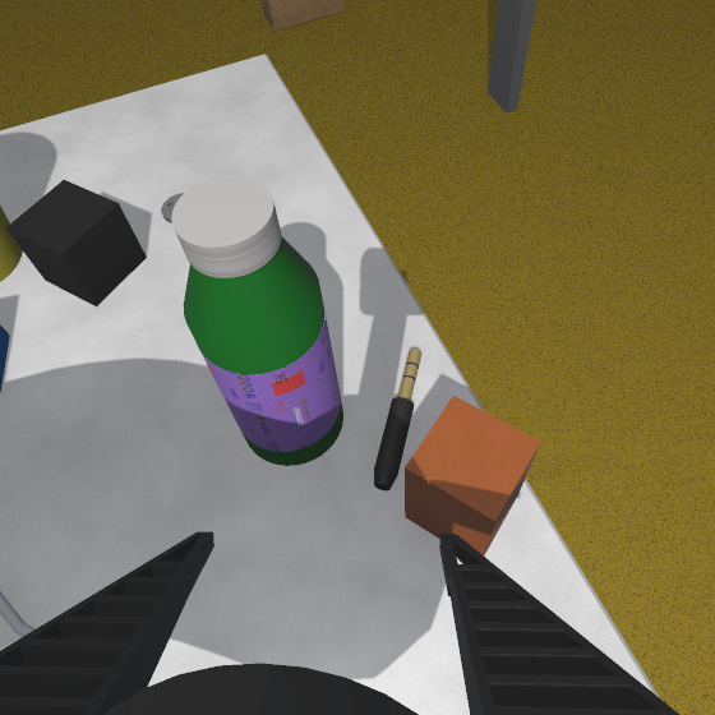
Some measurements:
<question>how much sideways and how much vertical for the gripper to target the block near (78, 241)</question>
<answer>Adjust 13.7 centimeters left and 7.2 centimeters up.</answer>
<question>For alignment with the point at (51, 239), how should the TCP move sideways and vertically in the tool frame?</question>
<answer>Roughly 15.1 centimeters left and 7.3 centimeters up.</answer>
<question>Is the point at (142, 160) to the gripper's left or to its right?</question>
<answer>Pretty sure it's left.</answer>
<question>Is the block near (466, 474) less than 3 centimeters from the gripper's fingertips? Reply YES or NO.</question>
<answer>NO</answer>
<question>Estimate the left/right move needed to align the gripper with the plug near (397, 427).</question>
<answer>For the plug near (397, 427): 2.2 centimeters right.</answer>
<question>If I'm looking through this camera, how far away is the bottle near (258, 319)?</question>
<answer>Maybe 19.1 centimeters.</answer>
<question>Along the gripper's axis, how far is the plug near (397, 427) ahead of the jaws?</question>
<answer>Estimated 10.9 centimeters.</answer>
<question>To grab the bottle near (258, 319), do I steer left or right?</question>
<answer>Left, as far as I can tell.</answer>
